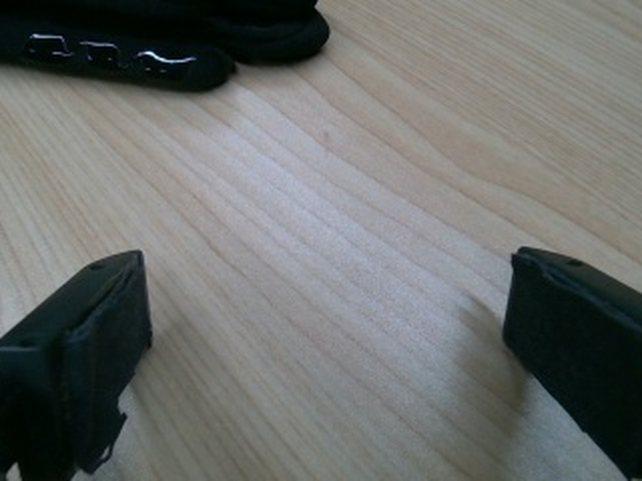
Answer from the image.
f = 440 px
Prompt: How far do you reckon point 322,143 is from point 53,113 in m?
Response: Straight-line distance, point 322,143 to point 53,113: 0.084 metres.

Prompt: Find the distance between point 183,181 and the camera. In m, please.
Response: Looking through the camera, point 183,181 is about 0.121 metres away.

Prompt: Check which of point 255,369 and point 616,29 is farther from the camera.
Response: Measured from the camera, the farther of point 255,369 and point 616,29 is point 616,29.

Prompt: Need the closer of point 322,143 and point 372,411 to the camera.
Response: Looking at point 322,143 and point 372,411, the camera sits closer to point 372,411.

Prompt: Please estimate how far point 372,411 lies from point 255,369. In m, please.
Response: The distance of point 372,411 from point 255,369 is about 0.027 metres.

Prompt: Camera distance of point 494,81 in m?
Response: The photo places point 494,81 at a depth of 0.149 metres.

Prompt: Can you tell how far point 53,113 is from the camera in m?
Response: As far as I can tell, point 53,113 is 0.129 metres from the camera.

